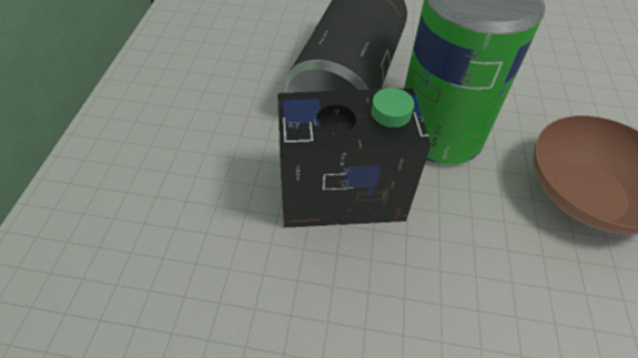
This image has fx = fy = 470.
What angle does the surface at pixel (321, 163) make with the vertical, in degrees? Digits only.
0
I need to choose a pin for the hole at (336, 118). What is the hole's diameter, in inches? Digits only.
0.9
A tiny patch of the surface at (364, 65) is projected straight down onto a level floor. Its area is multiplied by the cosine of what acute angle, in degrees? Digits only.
39
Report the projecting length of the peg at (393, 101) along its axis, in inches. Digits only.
0.3
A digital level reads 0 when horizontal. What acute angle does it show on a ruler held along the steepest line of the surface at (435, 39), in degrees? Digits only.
90
